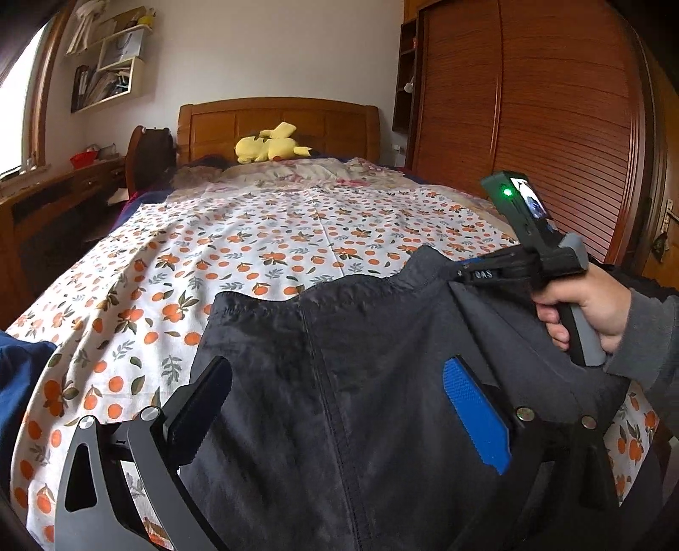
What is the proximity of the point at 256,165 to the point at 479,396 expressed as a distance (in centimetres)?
158.3

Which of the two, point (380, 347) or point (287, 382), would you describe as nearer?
point (287, 382)

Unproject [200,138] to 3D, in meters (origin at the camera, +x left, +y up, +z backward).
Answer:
(0.944, 1.001, -1.396)

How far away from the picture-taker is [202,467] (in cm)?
12.0

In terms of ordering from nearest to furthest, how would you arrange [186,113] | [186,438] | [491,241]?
[186,438]
[491,241]
[186,113]

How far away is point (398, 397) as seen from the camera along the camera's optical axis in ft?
0.602

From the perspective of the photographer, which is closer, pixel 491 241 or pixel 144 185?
pixel 491 241

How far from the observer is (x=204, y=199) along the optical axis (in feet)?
2.797

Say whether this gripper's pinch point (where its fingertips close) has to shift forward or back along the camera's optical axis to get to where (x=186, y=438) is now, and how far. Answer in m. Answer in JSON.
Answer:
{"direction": "back", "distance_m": 0.068}

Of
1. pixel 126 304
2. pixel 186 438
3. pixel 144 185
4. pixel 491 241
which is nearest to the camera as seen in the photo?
pixel 186 438

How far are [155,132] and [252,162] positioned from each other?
64.9 cm

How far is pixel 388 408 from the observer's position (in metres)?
0.175

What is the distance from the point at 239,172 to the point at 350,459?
149.8 centimetres

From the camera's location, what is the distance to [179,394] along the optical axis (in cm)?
7.4

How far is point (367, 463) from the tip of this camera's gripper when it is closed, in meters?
0.079

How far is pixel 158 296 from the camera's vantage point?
12.67 inches

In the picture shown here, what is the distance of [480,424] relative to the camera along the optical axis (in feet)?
0.244

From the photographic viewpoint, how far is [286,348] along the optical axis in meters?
0.219

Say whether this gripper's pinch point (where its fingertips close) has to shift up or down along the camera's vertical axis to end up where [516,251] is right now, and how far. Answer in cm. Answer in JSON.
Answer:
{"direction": "up", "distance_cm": 6.5}

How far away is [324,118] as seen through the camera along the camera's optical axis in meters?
1.626

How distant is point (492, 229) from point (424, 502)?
0.748 m

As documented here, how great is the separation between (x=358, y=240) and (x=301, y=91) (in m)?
1.672

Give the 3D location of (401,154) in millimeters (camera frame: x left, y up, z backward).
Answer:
(-535, 1109, -1983)

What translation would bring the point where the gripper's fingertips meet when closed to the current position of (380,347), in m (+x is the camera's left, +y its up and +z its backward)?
(-0.039, -0.022, -0.102)

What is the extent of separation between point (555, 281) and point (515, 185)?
0.309ft

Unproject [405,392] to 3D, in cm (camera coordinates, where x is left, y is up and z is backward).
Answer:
(-5.2, -8.4, -18.7)

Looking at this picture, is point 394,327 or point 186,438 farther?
point 394,327
